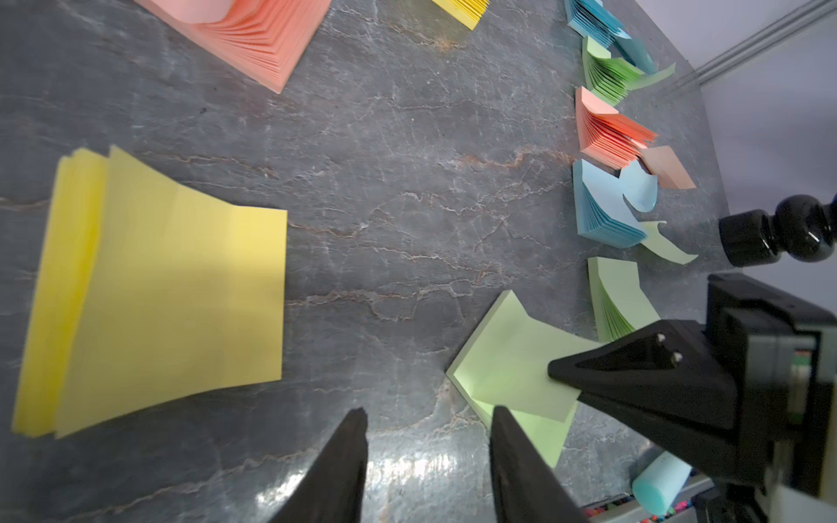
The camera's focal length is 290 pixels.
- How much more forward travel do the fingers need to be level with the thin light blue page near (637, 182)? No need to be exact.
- 32 centimeters
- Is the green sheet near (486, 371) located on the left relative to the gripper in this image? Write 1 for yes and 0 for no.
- 0
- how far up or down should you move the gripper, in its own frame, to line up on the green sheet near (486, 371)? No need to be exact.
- Down by 6 centimeters
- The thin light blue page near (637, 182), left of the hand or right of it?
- Right
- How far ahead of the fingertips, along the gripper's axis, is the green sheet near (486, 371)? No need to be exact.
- 7 centimeters
